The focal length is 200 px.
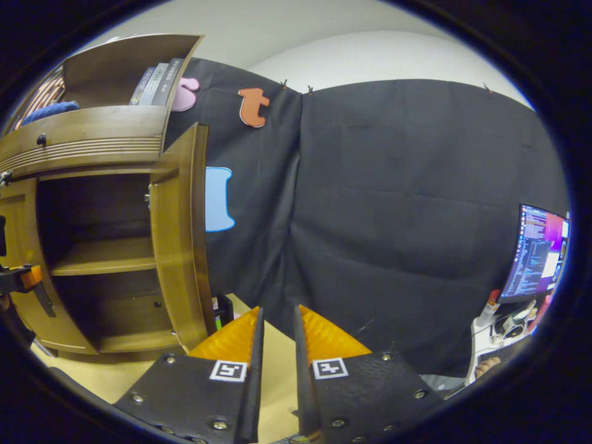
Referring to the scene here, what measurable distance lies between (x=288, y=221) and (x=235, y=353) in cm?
100.2

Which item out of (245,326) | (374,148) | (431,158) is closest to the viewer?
(245,326)

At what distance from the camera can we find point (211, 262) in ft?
2.607

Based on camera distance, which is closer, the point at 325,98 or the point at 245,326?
the point at 245,326

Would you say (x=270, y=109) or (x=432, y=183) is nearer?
(x=432, y=183)

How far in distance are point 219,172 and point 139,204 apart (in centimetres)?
38.0

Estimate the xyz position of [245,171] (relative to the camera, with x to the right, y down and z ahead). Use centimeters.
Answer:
(-22.8, -26.6, 86.4)

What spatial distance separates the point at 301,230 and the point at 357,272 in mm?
382

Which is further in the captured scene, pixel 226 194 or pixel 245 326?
pixel 226 194

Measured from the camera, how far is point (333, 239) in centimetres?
90.7

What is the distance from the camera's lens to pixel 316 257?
3.152ft

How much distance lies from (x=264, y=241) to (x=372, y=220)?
0.543m

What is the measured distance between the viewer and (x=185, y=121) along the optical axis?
0.622 meters

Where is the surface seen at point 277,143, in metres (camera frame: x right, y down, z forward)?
(-0.087, -0.463, 0.955)

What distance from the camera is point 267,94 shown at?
876 mm

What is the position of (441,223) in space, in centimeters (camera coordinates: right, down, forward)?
(54.8, 0.2, 59.0)

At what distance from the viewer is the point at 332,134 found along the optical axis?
0.893 metres

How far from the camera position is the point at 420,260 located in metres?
0.644

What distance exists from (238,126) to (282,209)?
1.748 ft

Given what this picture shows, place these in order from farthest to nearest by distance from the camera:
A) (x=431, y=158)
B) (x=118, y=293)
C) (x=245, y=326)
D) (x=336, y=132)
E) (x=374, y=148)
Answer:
(x=336, y=132), (x=374, y=148), (x=431, y=158), (x=118, y=293), (x=245, y=326)

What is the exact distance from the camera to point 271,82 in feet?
2.886

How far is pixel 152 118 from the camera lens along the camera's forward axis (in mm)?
247

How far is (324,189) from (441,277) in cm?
69.8
